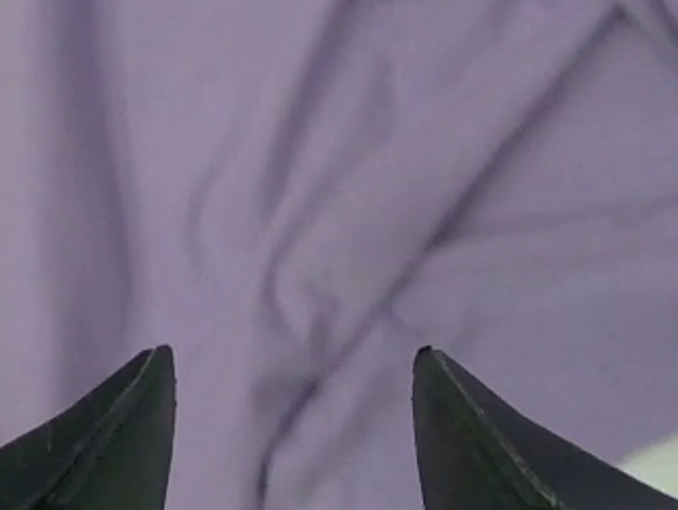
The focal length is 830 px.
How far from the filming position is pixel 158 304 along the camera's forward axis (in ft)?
1.038

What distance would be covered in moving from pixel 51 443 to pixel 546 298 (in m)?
0.198

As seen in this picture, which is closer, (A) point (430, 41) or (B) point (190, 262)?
(A) point (430, 41)

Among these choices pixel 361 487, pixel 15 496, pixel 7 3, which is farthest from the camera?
pixel 7 3

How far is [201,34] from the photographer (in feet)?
0.972

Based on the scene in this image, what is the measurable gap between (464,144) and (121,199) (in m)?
0.133

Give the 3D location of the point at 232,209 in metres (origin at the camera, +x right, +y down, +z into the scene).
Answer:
(-0.039, -0.016, 0.301)

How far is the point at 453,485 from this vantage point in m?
0.111

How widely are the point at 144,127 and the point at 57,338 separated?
96mm

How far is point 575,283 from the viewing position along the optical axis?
264mm

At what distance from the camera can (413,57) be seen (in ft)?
0.893

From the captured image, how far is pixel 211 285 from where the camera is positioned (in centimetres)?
30.8

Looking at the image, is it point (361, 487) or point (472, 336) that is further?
point (361, 487)

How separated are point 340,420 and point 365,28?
0.136 m

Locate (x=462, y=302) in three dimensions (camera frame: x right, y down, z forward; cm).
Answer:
(4.0, 1.6, 27.7)

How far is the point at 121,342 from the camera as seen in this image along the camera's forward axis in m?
0.325

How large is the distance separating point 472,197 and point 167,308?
124 millimetres

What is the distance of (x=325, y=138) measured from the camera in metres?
0.286

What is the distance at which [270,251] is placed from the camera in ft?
0.977

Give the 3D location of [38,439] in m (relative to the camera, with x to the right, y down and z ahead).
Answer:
(-0.037, 0.023, 0.099)

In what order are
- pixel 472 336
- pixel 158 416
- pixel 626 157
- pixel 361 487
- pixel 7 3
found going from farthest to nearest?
pixel 7 3 → pixel 361 487 → pixel 472 336 → pixel 626 157 → pixel 158 416

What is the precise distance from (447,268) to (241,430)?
4.00 inches

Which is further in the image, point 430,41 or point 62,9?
point 62,9
